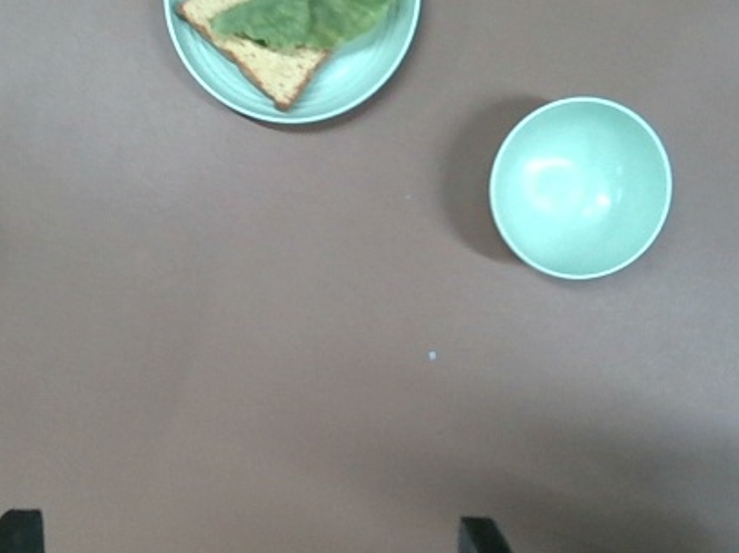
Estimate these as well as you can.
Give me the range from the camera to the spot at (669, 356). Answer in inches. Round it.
24 in.
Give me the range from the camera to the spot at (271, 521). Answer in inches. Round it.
23 in.
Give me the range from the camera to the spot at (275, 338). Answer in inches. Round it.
23 in.
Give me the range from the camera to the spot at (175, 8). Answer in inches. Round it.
21 in.
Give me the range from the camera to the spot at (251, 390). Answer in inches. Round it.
23 in.
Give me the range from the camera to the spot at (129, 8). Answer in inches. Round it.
22 in.
